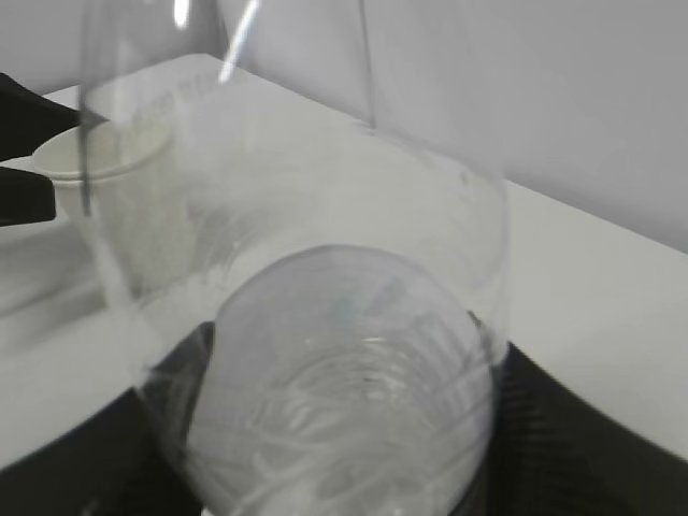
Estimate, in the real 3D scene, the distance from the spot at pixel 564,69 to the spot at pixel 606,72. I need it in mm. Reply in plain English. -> From the spot at pixel 564,69 to the spot at pixel 606,72 it is 25 millimeters.
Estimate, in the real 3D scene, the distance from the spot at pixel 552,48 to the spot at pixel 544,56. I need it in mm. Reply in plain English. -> From the spot at pixel 552,48 to the spot at pixel 544,56 it is 7 millimeters.
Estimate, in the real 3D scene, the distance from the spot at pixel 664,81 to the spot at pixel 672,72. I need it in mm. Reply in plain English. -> From the spot at pixel 664,81 to the spot at pixel 672,72 it is 5 millimeters.
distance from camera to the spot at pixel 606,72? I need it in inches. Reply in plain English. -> The spot at pixel 606,72 has a depth from the camera of 10.9 inches.
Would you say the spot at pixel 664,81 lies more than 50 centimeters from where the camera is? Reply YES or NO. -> NO
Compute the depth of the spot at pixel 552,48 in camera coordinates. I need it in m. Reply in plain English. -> In this image, the depth of the spot at pixel 552,48 is roughly 0.296 meters.
